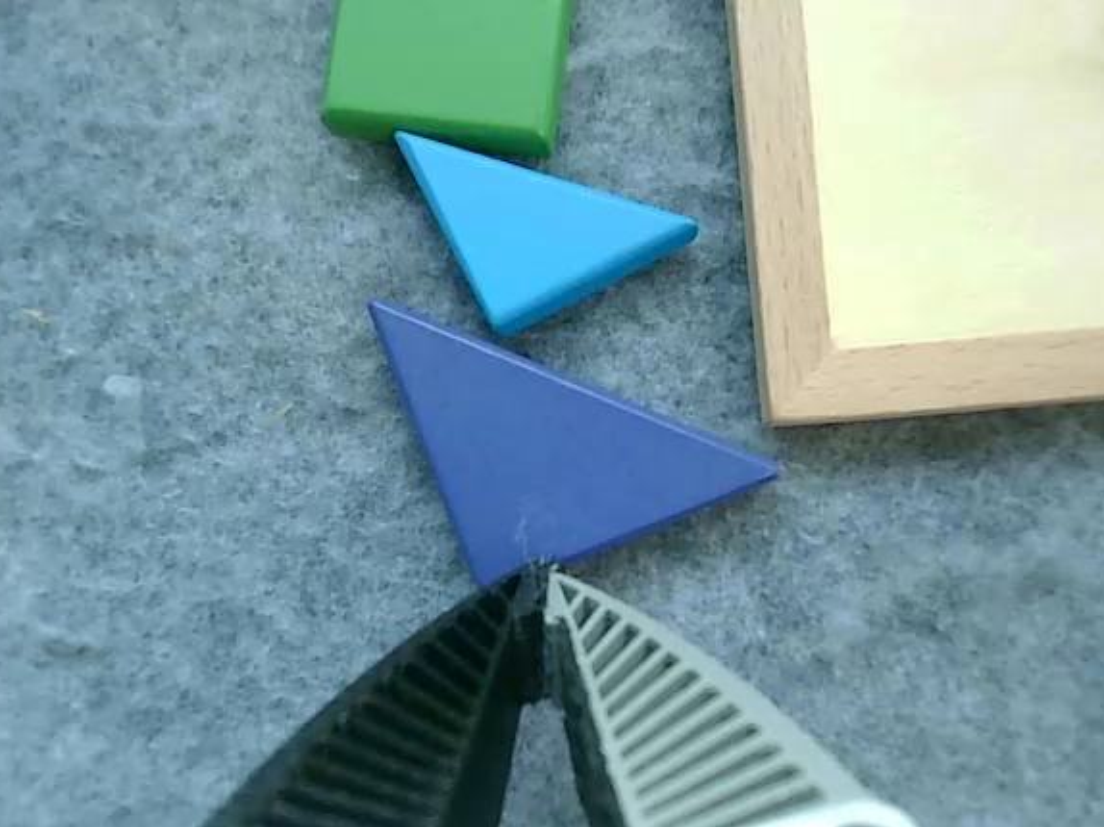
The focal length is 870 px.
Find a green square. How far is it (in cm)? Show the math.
Position in the image: (462, 72)
Edges: (331, 53), (562, 80)
Apparent size = sqrt((562 - 331)**2 + (80 - 53)**2) = 233 px
True size ~ 3.5 cm
Depth = focal length * true size / apparent size = 870 * 3.5 / 233 = 13.1 cm
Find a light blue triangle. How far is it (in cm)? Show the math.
Position in the image: (543, 241)
Edges: (502, 331), (549, 176)
Apparent size = sqrt((549 - 502)**2 + (331 - 176)**2) = 162 px
True size ~ 2.4 cm
Depth = focal length * true size / apparent size = 870 * 2.4 / 162 = 12.9 cm
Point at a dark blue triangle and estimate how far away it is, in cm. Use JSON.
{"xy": [556, 470], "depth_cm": 12.4}
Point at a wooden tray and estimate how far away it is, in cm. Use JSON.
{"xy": [974, 177], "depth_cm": 13.0}
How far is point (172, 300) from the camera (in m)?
0.138
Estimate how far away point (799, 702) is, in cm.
12.9
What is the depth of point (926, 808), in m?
0.126
